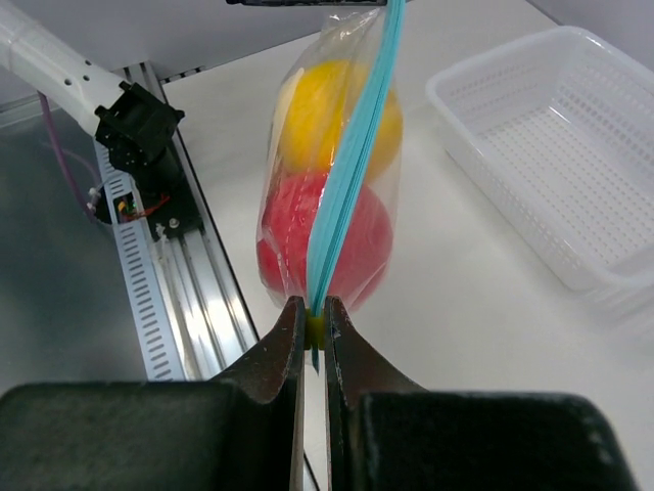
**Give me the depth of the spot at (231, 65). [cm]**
about 72.2 centimeters

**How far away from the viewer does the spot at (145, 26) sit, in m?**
about 0.697 meters

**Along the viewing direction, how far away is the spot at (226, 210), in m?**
about 0.565 meters

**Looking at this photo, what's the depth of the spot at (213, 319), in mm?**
about 486 millimeters

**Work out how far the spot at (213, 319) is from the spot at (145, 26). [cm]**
about 55.2 centimeters

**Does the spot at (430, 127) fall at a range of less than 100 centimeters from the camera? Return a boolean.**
true

